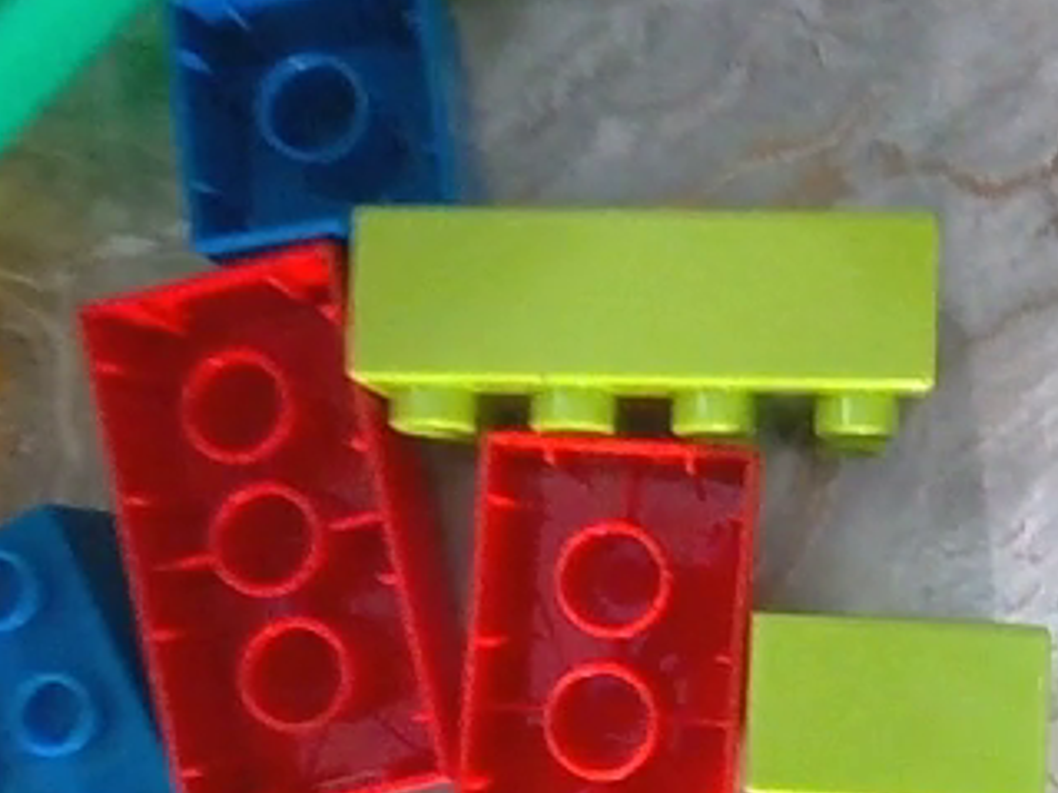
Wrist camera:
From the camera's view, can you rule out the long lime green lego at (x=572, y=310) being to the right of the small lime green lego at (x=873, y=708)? Yes
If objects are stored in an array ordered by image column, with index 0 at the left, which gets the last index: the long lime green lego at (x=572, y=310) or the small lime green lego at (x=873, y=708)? The small lime green lego
